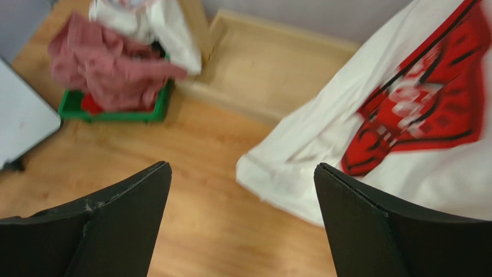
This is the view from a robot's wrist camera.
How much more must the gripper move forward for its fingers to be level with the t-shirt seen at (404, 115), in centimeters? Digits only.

17.4

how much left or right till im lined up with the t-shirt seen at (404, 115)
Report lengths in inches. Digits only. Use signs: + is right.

9.4

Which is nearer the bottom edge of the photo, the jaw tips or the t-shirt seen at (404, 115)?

the jaw tips

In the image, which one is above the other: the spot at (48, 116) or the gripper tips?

the spot at (48, 116)

